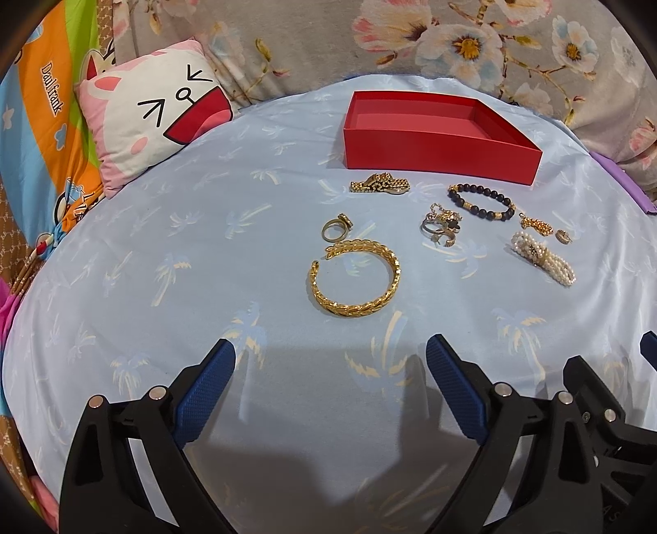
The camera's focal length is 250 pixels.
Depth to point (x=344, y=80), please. 494 millimetres.
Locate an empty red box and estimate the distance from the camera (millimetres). (x=435, y=154), 235 millimetres
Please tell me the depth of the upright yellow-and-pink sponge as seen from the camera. Upright yellow-and-pink sponge not visible.
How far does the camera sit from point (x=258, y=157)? 326 millimetres.
